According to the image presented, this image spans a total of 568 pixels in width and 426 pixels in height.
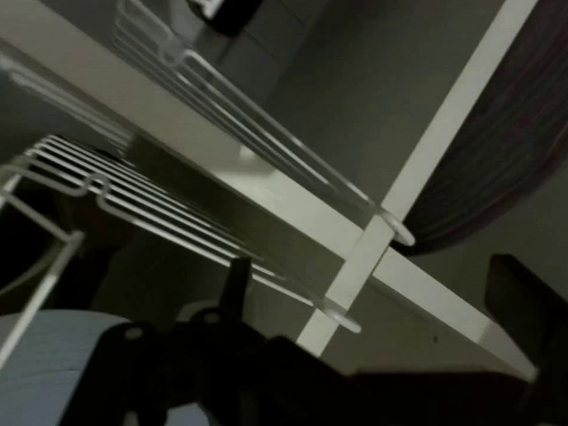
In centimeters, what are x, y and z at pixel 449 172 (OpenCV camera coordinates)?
(9.3, -2.3, 24.3)

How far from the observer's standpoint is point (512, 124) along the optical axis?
8.66 inches

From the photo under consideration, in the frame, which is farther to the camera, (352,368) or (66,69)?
(352,368)

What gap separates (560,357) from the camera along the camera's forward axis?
89 mm

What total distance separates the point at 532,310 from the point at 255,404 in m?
0.089

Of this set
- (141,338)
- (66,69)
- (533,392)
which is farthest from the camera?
(66,69)

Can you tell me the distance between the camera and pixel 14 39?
0.512ft

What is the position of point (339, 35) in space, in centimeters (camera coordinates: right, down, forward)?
(5.1, -16.4, 40.2)

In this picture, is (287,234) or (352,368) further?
(352,368)

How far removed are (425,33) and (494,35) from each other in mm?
56

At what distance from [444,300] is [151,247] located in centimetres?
26.4

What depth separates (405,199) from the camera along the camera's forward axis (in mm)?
223

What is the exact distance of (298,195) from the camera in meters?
0.212

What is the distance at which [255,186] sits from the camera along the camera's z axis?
20.4cm

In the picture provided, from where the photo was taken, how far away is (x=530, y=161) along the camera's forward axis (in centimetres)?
21.3

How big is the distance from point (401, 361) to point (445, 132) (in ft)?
1.725

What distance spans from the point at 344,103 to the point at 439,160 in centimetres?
11.0

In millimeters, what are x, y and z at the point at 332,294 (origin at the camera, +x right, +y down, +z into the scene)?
(25, 42, 224)

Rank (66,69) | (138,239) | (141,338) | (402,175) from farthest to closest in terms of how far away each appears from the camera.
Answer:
(138,239) → (402,175) → (66,69) → (141,338)

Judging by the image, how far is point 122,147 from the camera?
1.467 ft

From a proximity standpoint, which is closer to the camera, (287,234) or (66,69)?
(66,69)

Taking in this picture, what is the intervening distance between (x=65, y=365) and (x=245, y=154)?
4.80 inches

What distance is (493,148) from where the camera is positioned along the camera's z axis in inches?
8.88
